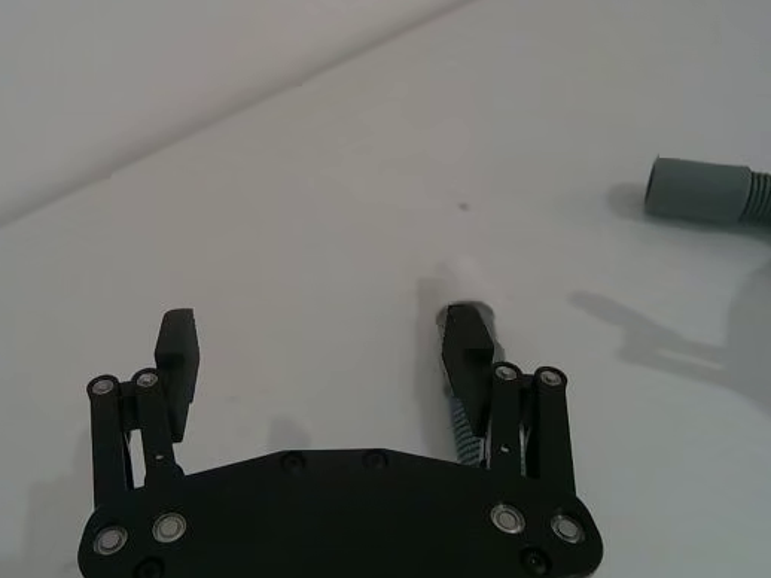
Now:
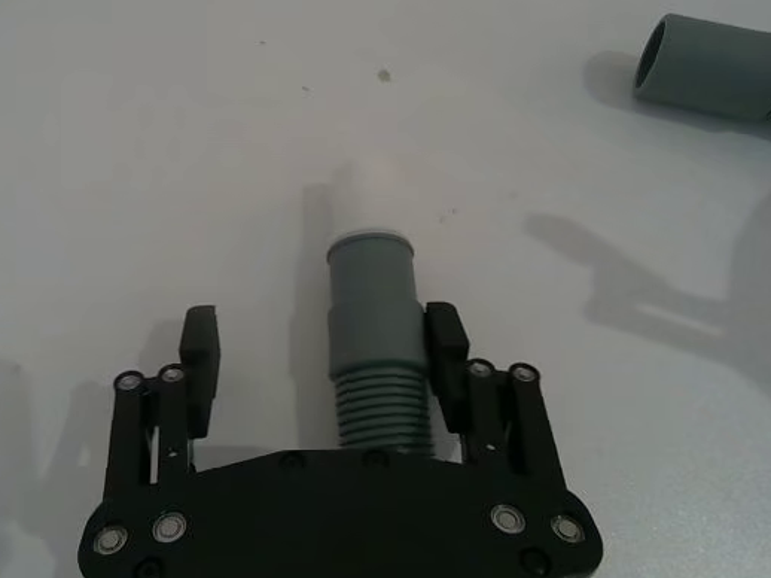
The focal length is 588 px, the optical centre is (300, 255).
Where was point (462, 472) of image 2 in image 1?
on the gripper
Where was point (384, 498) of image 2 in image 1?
on the gripper
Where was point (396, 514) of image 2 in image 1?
on the gripper
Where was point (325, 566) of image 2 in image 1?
on the gripper
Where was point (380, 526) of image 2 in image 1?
on the gripper
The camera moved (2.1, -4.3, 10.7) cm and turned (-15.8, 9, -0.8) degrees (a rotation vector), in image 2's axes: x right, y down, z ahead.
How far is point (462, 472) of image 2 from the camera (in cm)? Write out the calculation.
In image 1: it moves with the camera, so can't triangulate
Estimated depth ≈ 10.4 cm
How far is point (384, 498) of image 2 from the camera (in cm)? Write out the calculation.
In image 1: it moves with the camera, so can't triangulate
Estimated depth ≈ 9.9 cm
